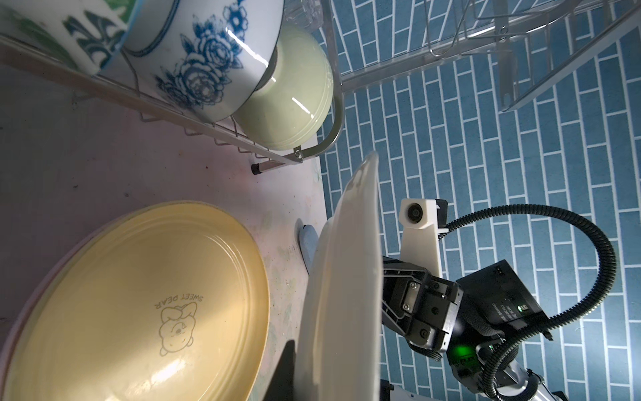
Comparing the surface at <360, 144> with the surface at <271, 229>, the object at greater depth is the surface at <360, 144>.
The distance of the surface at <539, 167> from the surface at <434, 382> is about 65.3 cm.
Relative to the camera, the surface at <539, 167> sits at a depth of 58.6 cm.
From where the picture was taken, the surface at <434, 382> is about 70.7 cm away.
